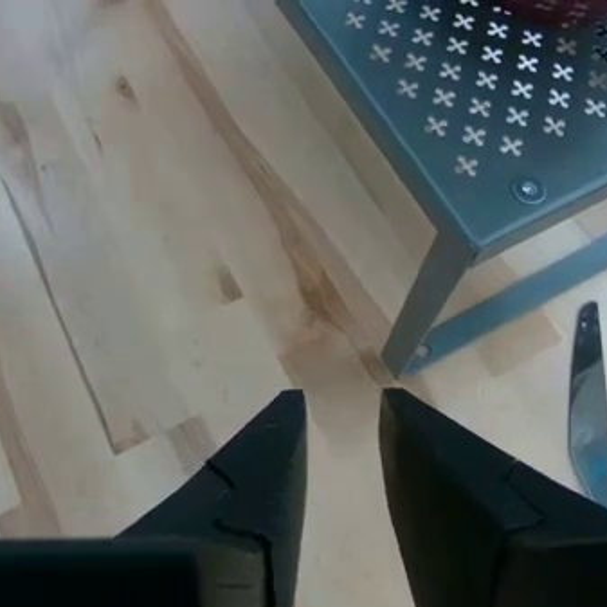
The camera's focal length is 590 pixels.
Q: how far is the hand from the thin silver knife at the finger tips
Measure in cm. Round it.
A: 21 cm
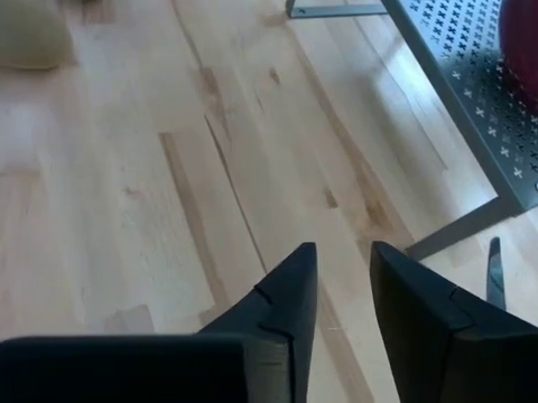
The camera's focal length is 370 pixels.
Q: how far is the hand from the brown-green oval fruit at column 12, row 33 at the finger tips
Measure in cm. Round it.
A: 32 cm
